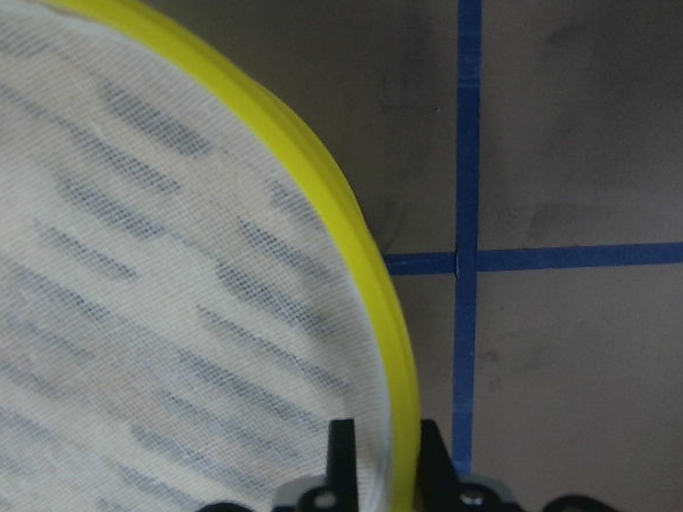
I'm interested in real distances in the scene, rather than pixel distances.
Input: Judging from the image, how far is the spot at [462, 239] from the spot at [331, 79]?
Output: 8.9 cm
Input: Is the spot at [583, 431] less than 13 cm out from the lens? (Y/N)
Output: N
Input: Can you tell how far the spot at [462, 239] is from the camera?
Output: 23.8 cm
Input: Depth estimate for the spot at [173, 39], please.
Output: 11.5 cm
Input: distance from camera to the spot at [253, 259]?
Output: 15.3 cm
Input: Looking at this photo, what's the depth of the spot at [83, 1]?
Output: 11.3 cm
